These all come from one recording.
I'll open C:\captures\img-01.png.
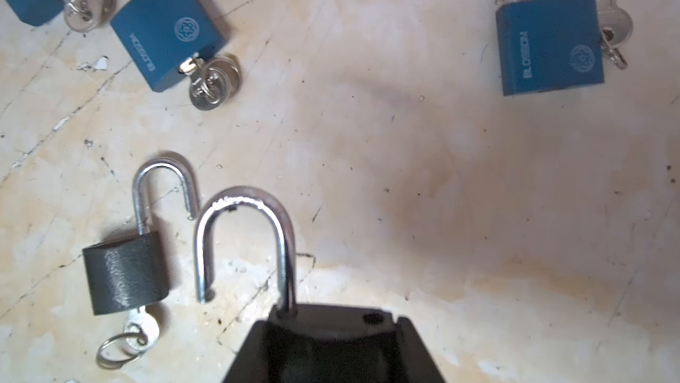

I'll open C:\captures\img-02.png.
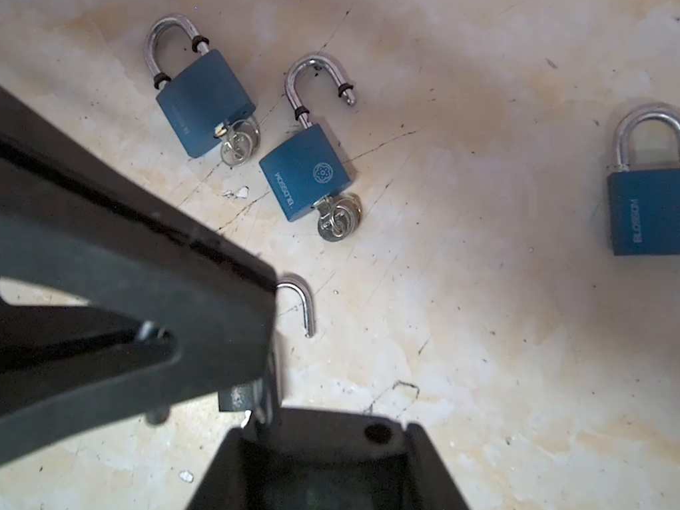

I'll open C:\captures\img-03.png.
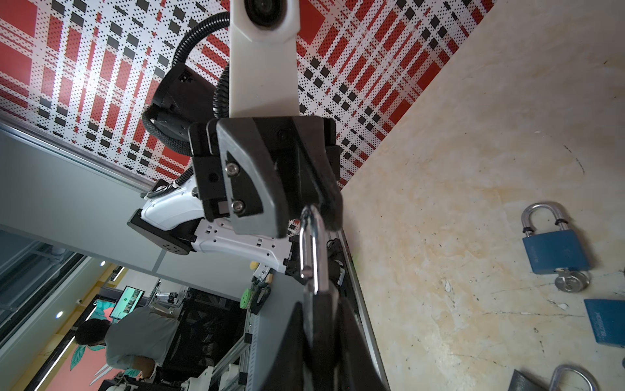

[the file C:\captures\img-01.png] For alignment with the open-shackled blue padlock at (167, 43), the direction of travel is left.
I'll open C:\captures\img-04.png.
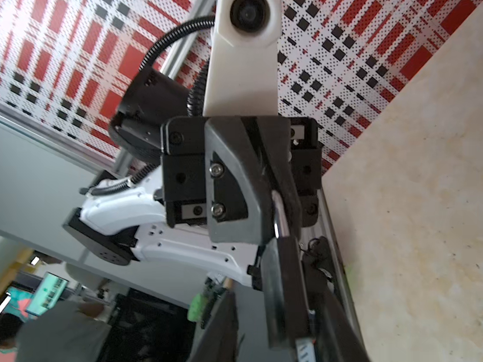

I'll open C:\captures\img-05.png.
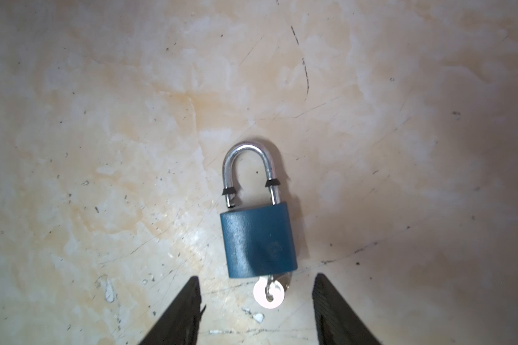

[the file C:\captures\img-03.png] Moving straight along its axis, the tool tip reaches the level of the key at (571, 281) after 9.7 centimetres.
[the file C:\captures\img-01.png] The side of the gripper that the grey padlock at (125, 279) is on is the left.
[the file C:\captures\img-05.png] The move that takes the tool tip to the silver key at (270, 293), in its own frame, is 1.1 centimetres to the right, 3.6 centimetres down and 2.3 centimetres forward.
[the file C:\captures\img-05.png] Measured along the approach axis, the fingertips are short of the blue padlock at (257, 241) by 3.3 centimetres.
